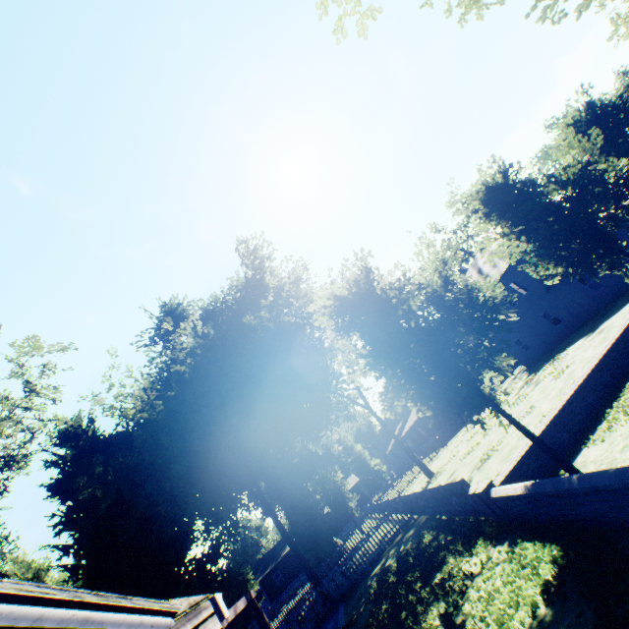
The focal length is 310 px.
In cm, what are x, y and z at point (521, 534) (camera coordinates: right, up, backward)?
(475, -505, -723)

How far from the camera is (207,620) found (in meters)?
4.95

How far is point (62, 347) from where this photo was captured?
23.0m

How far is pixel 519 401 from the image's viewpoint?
799 inches

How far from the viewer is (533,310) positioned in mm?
27797

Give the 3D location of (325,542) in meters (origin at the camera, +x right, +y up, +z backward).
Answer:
(0.74, -14.83, -20.50)

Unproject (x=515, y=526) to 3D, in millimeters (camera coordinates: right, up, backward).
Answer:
(4950, -5217, -7746)

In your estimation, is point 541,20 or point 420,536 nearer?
point 541,20

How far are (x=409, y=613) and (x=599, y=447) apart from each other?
648 centimetres

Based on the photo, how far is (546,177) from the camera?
36.2 feet

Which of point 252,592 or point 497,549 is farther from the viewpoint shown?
point 252,592

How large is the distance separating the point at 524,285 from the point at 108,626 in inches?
1253

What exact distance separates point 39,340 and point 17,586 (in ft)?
89.5

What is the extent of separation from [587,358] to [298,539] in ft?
68.3

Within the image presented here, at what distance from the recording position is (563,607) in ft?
15.2

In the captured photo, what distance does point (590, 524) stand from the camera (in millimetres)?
5449

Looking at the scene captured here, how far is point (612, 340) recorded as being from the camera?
1023cm

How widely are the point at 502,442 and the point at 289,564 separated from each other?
47.2 meters

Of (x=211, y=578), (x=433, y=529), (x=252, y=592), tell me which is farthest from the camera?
(x=211, y=578)

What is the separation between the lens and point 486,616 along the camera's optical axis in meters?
5.88

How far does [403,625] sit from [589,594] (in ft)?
19.8

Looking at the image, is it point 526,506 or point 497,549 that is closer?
point 526,506

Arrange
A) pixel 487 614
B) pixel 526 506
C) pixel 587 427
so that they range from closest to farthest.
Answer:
1. pixel 487 614
2. pixel 526 506
3. pixel 587 427
